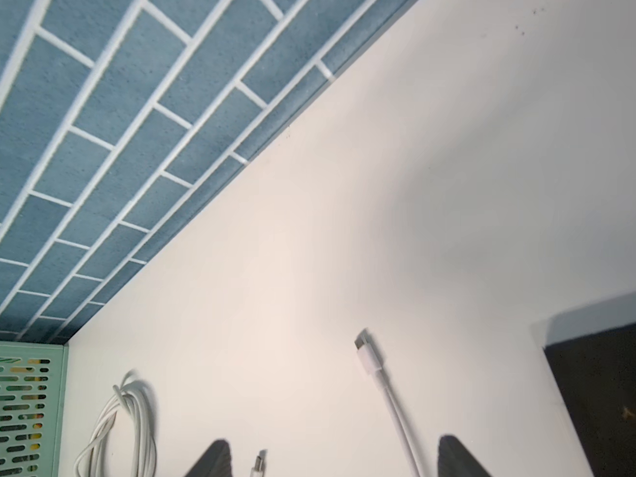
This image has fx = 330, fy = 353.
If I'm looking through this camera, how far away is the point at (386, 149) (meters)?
0.243 m
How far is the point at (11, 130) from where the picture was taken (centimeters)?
29.5 cm
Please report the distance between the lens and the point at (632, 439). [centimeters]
11.4 cm
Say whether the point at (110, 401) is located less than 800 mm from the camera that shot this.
yes
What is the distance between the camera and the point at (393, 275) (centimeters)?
20.7 cm
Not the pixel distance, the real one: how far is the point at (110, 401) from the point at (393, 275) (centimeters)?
36.1 cm
